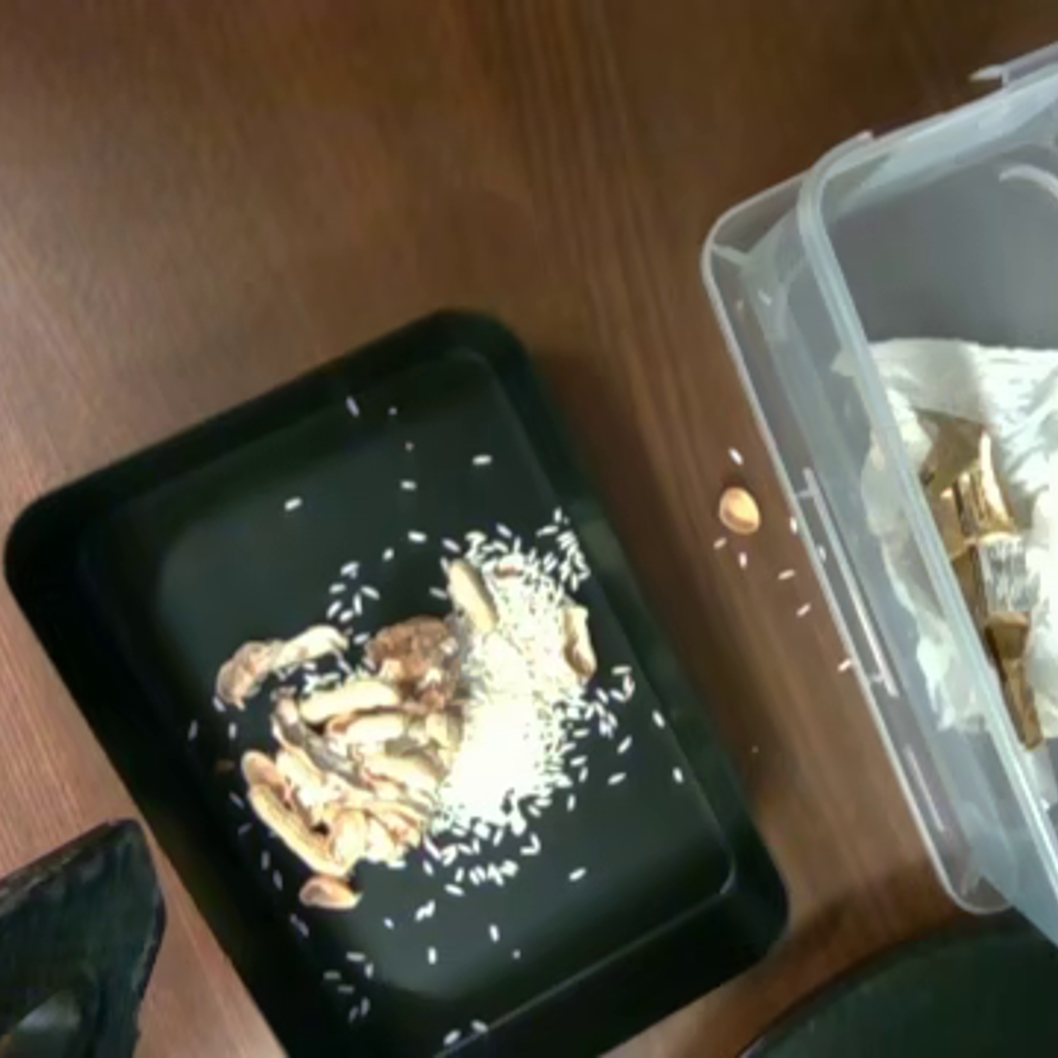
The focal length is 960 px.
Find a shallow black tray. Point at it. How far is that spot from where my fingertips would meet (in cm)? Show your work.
Where the fingertips would meet: pixel (621, 870), depth ≈ 9.5 cm
Shallow black tray: pixel (166, 559), depth ≈ 35.3 cm
Forward = object depth - fingertip depth = 35.3 - 9.5 = 25.8 cm
Right of the fingertips ≈ -17.2 cm
Down from the fingertips ≈ -2.4 cm
Total distance = √(forward² + right² + down²) = √(25.8² + (-17.2)² + (-2.4)²) = 31.1 cm
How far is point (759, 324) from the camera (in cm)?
38.7
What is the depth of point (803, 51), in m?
0.389
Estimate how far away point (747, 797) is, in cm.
40.3
